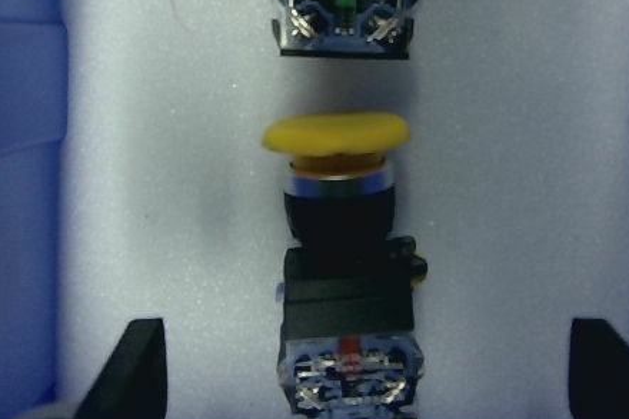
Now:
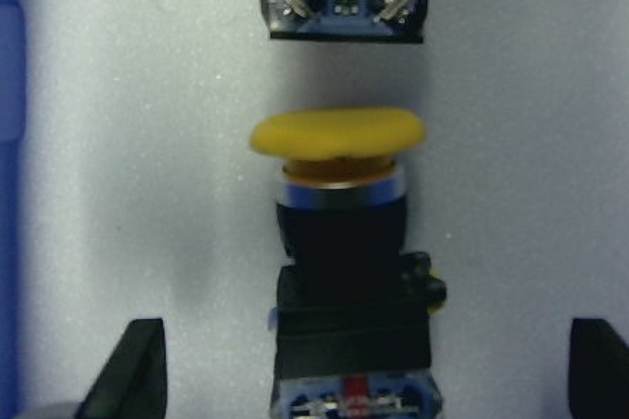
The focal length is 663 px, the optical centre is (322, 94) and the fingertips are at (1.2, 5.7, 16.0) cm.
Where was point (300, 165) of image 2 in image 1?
[305, 160]
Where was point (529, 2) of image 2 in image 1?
[502, 22]
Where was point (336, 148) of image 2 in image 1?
[335, 146]
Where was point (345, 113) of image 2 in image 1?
[342, 117]
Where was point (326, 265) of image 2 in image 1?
[326, 245]
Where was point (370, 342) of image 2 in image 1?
[363, 309]
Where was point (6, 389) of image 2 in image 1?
[47, 355]
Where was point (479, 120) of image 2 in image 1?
[459, 123]
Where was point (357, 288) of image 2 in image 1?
[352, 265]
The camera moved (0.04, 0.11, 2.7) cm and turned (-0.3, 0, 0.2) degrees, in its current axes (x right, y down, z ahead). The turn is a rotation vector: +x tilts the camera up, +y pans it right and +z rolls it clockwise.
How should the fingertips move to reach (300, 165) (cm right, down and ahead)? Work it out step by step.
Same point in image 1: (305, 160)
Lens distortion: small
Without the rotation = (305, 160) rotated by (0.3, 0, -0.2) degrees = (305, 157)
Disparity in y = 157 − 165 = -8 px, too small to triangulate
Depth ≈ 14.8 cm
Right of the camera = (x − centre x) × depth / focal length = (300 − 322) × 14.8 / 663 = -0.5 cm
Down from the camera = (y − centre y) × depth / focal length = (165 − 94) × 14.8 / 663 = 1.6 cm
From the fingertips = (right, down, depth) − fingertips = (-0.5, 1.6, 14.8) − (1.2, 5.7, 16.0) = (-1.7, -4.1, -1.2) cm
Is that point where the fingertips would close? no
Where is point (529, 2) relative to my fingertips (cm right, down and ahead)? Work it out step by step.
Same point in image 1: (502, 22)
Lens distortion: small
Without the rotation = (502, 22) rotated by (0.3, 0, -0.2) degrees = (502, 18)
Disparity in x = 502 − 529 = -27 px
Pixels from centre = 502 − 322 = 180 px
Depth = (focal length × move right − pixels from centre × move ahead) / disparity = (663 × 0.04 − 180 × 2.7) / (-27) = (26.52 − 486) / (-27) = -459.48 / (-27) = 17.0 cm
Right of the camera = (x − centre x) × depth / focal length = (529 − 322) × 17.0 / 663 = 5.3 cm
Down from the camera = (y − centre y) × depth / focal length = (2 − 94) × 17.0 / 663 = -2.4 cm
From the fingertips = (right, down, depth) − fingertips = (5.3, -2.4, 17.0) − (1.2, 5.7, 16.0) = (4.1, -8.1, 1.0) cm
Is that point where the fingertips would close? no
